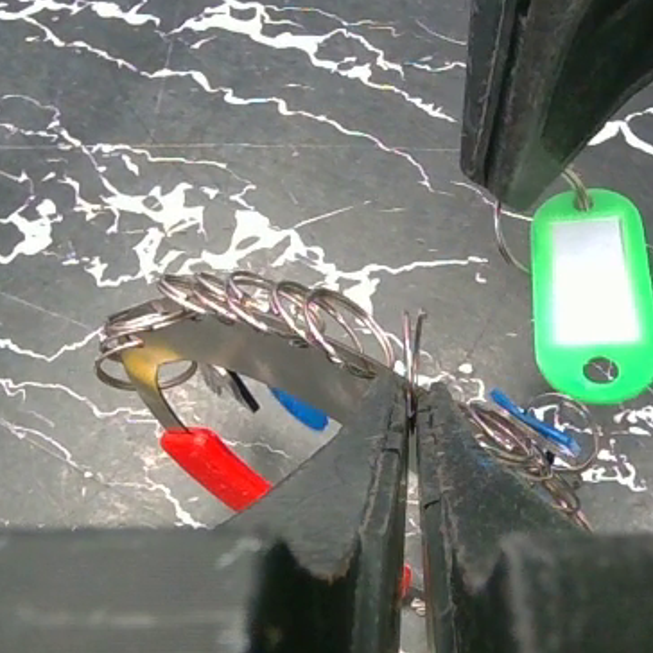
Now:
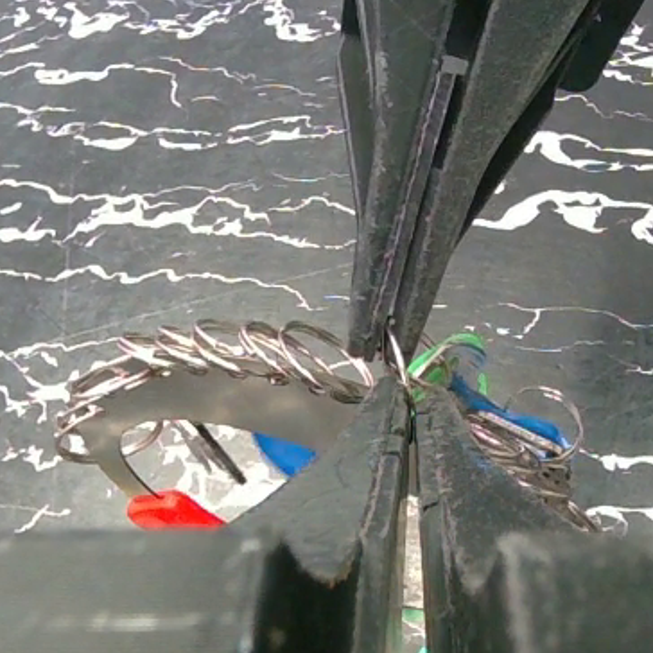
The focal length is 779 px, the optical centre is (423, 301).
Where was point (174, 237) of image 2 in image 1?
[293, 65]
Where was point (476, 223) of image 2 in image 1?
[631, 139]
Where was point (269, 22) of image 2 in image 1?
out of view
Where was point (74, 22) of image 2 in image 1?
out of view
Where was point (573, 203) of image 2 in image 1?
out of view
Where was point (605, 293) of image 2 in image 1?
out of view
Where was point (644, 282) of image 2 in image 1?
out of view
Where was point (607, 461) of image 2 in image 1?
out of view
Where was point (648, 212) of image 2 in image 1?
out of view
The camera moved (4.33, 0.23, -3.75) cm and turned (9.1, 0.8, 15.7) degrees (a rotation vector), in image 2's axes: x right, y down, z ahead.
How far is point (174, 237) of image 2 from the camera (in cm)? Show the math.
Same point in image 1: (293, 65)
Lens distortion: small
Corrected for the turn = (293, 65) rotated by (-9.1, -0.8, -15.7) degrees = (245, 237)
Disparity in x = 245 - 174 = 71 px
Pixels from centre = 245 - 423 = -178 px
Depth = (focal length · move right - pixels from centre · move ahead) / disparity = (779 · 4.33 - (-178) · (-3.75)) / 71 = (3373.07 - 667.5) / 71 = 2705.57 / 71 = 38.1 cm
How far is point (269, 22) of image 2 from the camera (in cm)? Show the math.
Same point in image 1: out of view, so can't triangulate
Depth by eye ≈ 47.7 cm
